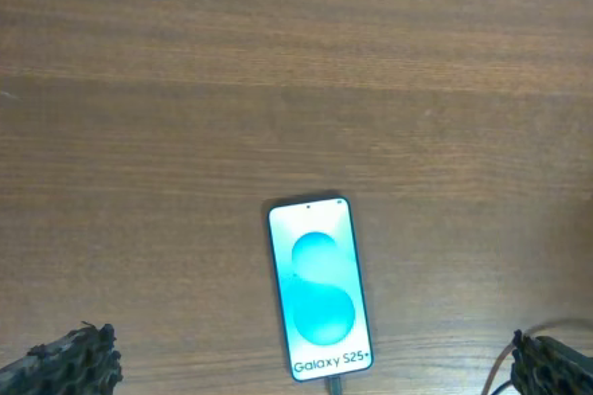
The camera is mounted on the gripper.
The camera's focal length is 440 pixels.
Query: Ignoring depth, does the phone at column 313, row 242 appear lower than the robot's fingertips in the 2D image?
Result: no
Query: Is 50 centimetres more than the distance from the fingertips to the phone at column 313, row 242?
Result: yes
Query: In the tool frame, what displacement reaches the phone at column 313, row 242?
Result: 1.0 centimetres left / 13.5 centimetres down / 26.6 centimetres forward
